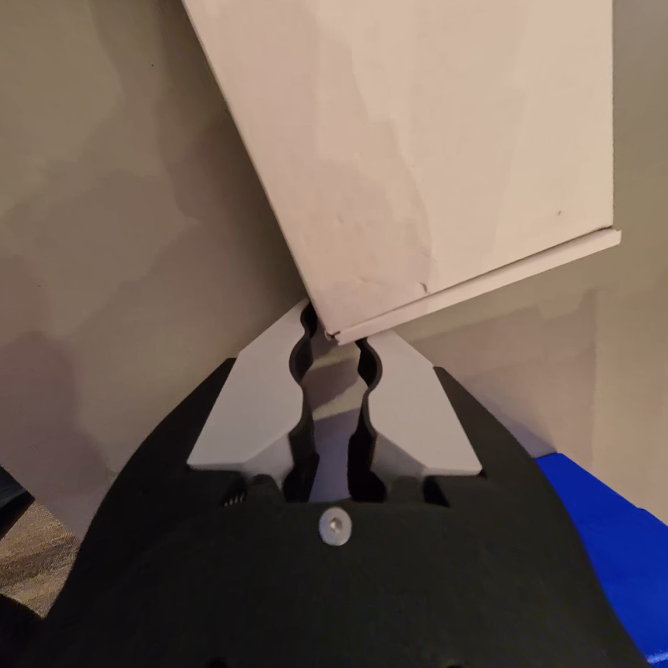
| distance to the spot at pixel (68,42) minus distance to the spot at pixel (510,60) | 3.2 centimetres |
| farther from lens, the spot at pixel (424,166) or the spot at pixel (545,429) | the spot at pixel (545,429) |
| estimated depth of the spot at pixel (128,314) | 14.6 centimetres |
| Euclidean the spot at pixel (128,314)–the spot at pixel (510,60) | 18.2 centimetres |
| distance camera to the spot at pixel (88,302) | 14.2 centimetres |
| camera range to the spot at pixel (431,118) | 8.1 centimetres |
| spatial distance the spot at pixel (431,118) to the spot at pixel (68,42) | 14.4 centimetres |
